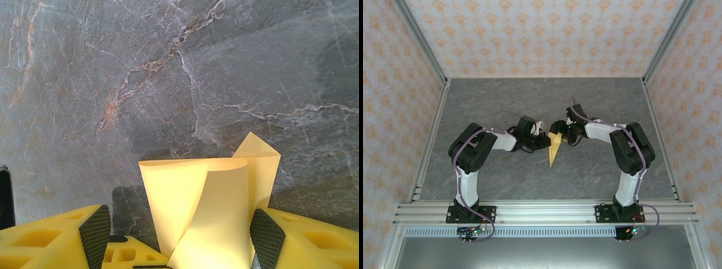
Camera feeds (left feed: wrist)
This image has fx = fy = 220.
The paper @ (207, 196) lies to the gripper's right.
